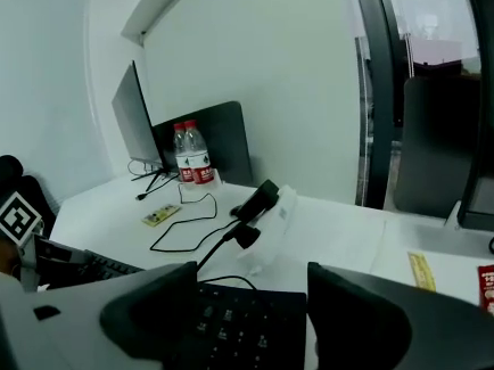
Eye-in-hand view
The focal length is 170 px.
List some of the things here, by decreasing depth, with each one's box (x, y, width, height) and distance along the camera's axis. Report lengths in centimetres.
black computer monitor: [113, 61, 62, 111], 54.5 cm
plastic water bottle: [174, 123, 20, 60], 50.3 cm
plastic water bottle: [184, 120, 30, 64], 48.0 cm

